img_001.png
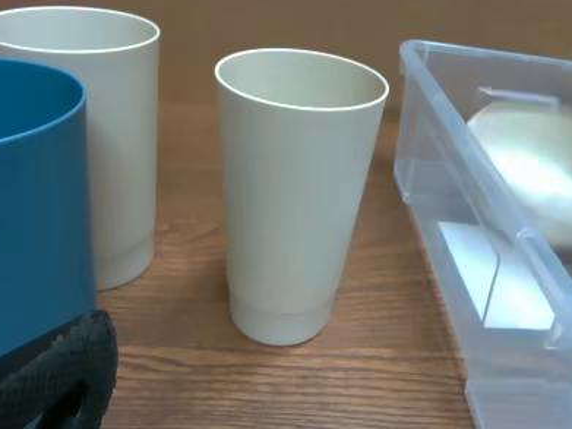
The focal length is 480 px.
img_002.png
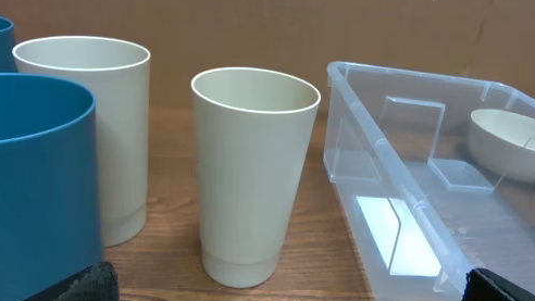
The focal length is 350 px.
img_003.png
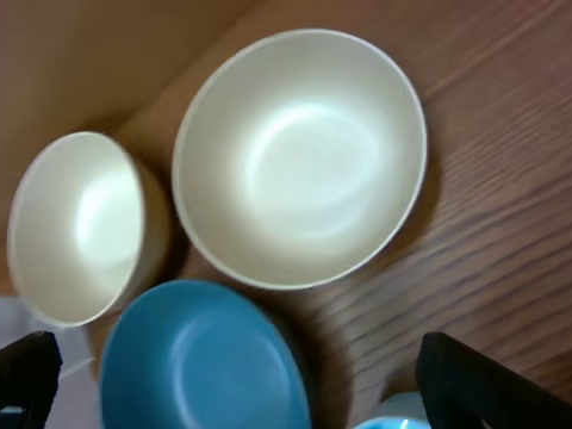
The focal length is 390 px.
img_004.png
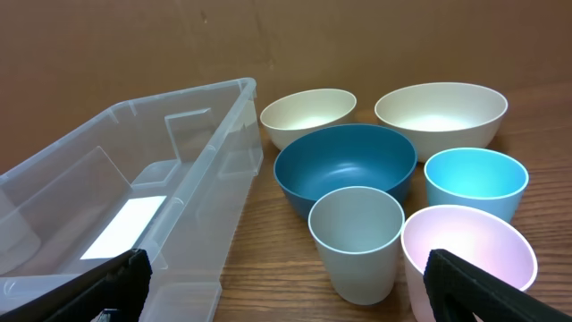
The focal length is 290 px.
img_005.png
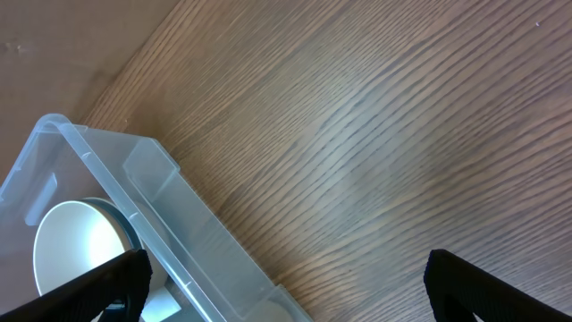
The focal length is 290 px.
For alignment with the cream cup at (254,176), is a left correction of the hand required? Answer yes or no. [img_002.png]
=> yes
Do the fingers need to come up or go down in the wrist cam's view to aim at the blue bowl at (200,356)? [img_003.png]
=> down
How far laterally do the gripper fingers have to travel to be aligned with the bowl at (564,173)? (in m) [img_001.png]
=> right by 0.20 m
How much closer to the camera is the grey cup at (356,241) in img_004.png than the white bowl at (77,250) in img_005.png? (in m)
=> 0.11 m
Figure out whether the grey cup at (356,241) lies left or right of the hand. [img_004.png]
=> right
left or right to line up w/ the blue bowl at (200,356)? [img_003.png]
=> left
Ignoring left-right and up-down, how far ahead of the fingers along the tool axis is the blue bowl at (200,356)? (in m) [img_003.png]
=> 0.17 m
